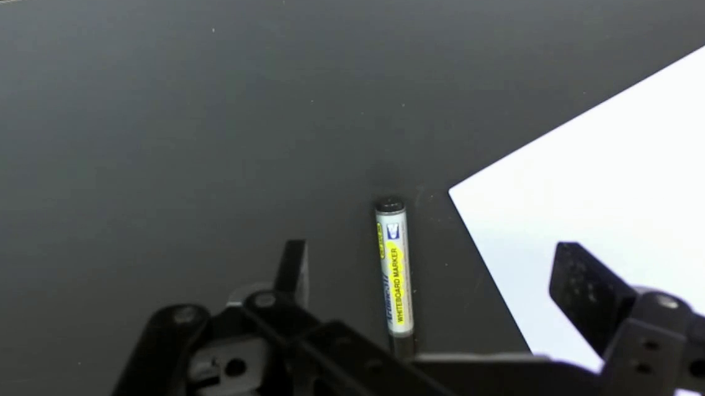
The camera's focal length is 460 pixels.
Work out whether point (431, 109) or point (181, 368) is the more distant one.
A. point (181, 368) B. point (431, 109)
B

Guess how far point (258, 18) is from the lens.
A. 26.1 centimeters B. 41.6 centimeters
A

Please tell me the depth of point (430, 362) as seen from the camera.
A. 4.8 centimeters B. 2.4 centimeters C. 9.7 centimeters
C

